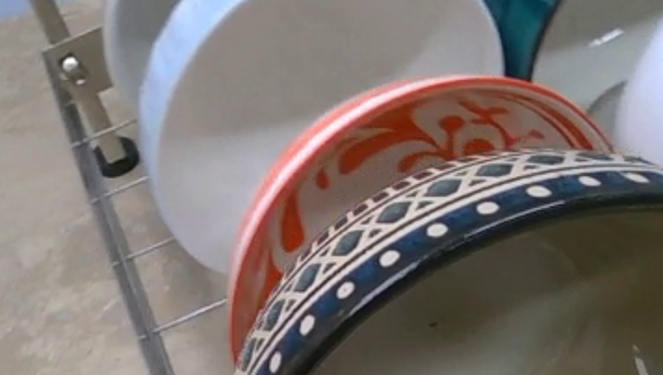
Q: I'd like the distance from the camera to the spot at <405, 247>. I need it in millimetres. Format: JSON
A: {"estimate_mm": 110}
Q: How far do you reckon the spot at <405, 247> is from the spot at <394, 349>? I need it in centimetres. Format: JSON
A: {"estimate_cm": 5.7}
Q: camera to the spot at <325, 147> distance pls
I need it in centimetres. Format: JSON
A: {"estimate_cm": 18.9}
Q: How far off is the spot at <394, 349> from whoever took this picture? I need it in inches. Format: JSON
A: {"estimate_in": 6.3}
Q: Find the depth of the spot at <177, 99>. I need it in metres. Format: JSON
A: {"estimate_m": 0.226}
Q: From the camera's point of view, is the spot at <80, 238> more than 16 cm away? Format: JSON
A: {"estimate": true}
